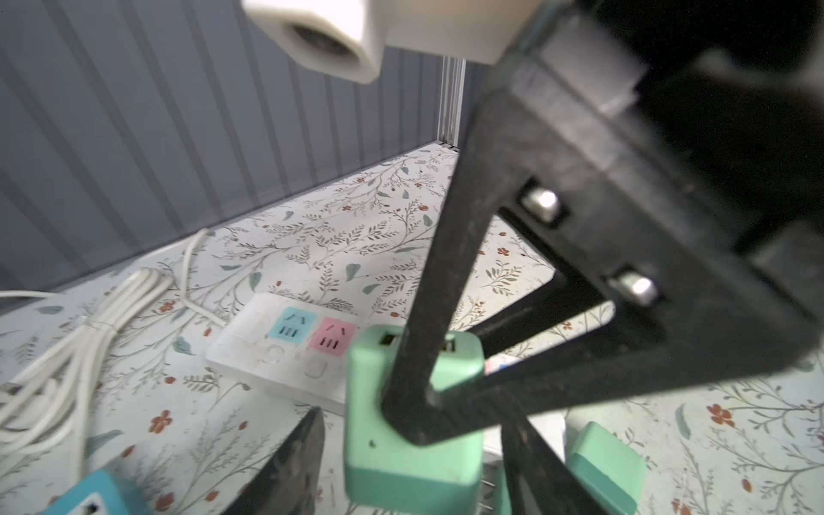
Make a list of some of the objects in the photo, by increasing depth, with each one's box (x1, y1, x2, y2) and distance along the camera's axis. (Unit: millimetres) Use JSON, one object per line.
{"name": "green plastic block", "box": [344, 325, 484, 515], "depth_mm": 81}
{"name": "blue box", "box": [42, 470, 152, 515], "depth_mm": 182}
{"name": "green plastic block", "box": [567, 422, 647, 515], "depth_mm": 198}
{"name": "white power strip", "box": [205, 293, 565, 460], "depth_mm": 255}

